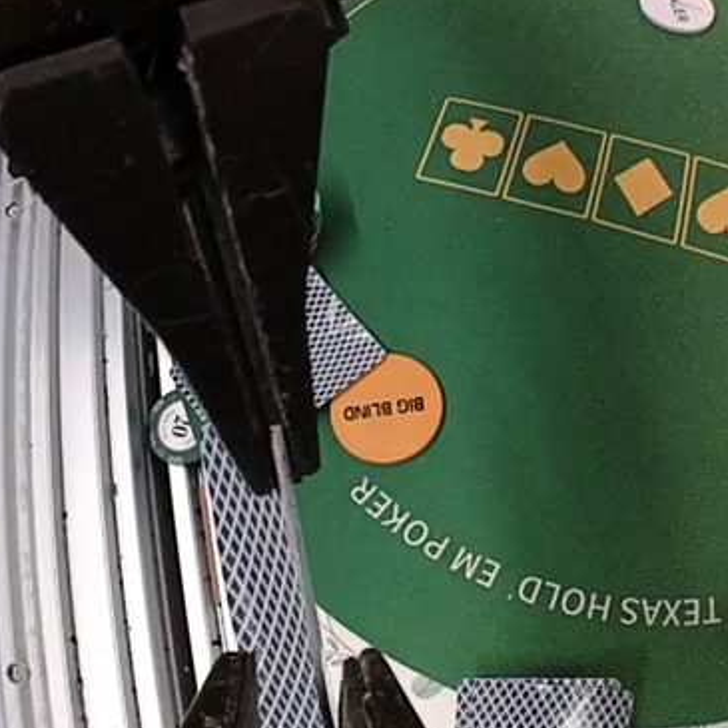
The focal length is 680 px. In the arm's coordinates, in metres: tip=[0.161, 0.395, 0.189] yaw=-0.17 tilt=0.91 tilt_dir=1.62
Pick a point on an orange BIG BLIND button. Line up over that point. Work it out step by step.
Orange BIG BLIND button: at (389, 417)
Spot straight below the gripper: (419, 637)
Error right in the picture ≈ -0.006 m
Error up in the picture ≈ 0.092 m
Picture right, in the arm's axes = (cos(yaw), sin(yaw)) = (cos(-0.17), sin(-0.17)) = (0.986, -0.169)
Picture up, in the arm's axes = (-sin(yaw), cos(yaw)) = (0.169, 0.986)
Move = error right * picture right + error up * picture up = -0.006 * (0.986, -0.169) + 0.092 * (0.169, 0.986) = (0.010, 0.092) m
New position = tip + move = (0.161, 0.395) + (0.010, 0.092) = (0.171, 0.487) m
Distance to move = sqrt(0.010^2 + 0.092^2) = 0.093 m
Lined up before moving (within 0.02 m)? 0.093 >= 0.02, so no
